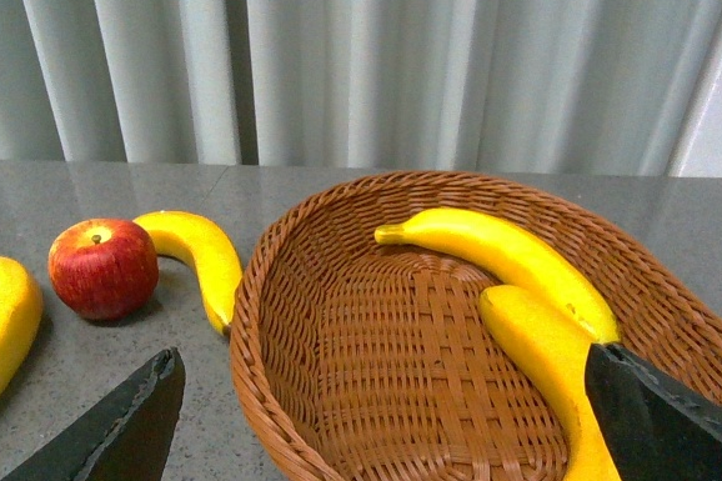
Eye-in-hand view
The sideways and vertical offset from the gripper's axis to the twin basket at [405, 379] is 1 inch right and 6 inches down.
